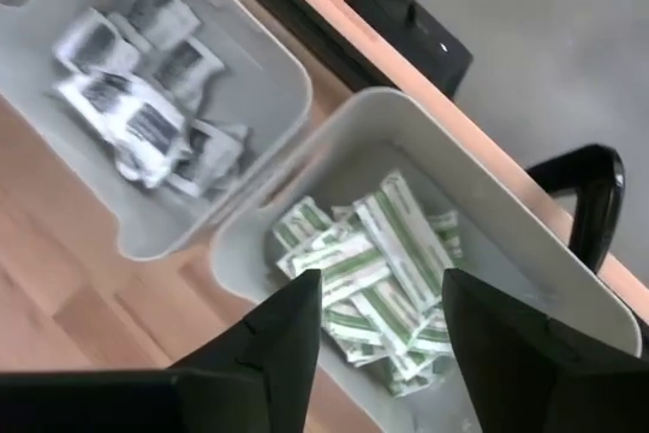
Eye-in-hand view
Tell me: does a rightward step of the gripper take it toward the green-striped strip seen at (411, 247)? Answer yes or no. Answer: yes
Which direction should the gripper move sideways to line up with the green-white strip sachet seen at (350, 262)? Answer: left
Would the gripper's fingertips be past the green-striped strip seen at (411, 247) after a 5 cm push forward? Answer yes or no. Answer: no
